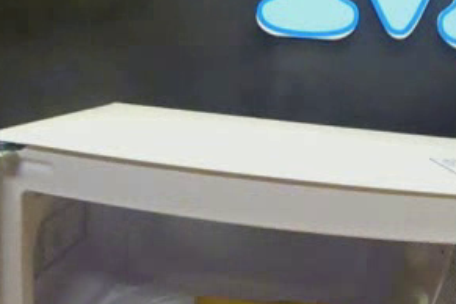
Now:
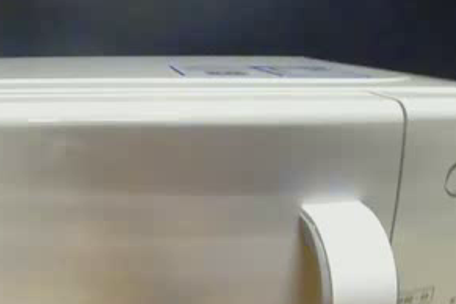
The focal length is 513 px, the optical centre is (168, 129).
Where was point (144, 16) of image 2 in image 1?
[369, 90]
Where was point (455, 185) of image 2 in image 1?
out of view
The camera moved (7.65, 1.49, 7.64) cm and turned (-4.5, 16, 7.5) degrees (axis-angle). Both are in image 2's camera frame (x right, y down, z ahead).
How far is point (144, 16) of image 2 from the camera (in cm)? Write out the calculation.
Match in image 1: (369, 90)
Lens distortion: too large to triangulate
Depth by eye ≈ 47.6 cm
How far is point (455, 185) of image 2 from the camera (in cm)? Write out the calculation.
Match in image 1: out of view, so can't triangulate
Depth by eye ≈ 14.6 cm
